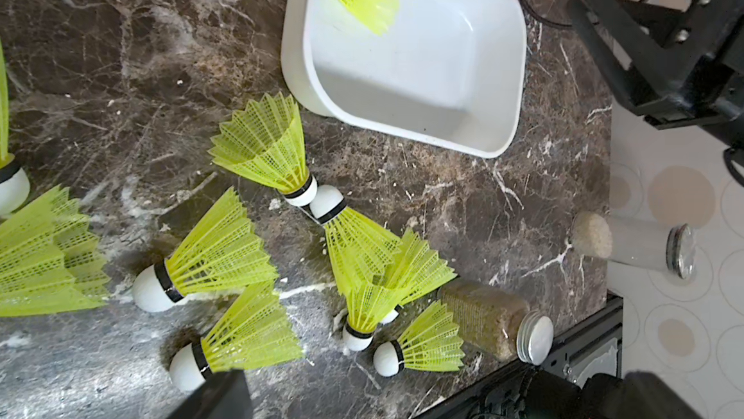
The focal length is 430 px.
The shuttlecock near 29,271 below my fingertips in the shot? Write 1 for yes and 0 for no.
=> 0.
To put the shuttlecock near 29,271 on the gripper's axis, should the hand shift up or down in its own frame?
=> Move down.
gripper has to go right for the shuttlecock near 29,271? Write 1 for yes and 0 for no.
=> 0
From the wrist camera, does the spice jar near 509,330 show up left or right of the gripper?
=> Looks like right.
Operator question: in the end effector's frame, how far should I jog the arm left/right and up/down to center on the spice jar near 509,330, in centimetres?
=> Move 7.3 cm to the right and 23.8 cm down.
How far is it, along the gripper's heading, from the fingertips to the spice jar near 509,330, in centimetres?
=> 22.5 cm in the pointing direction.
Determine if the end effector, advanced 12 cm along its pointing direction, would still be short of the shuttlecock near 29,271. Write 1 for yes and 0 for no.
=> 0
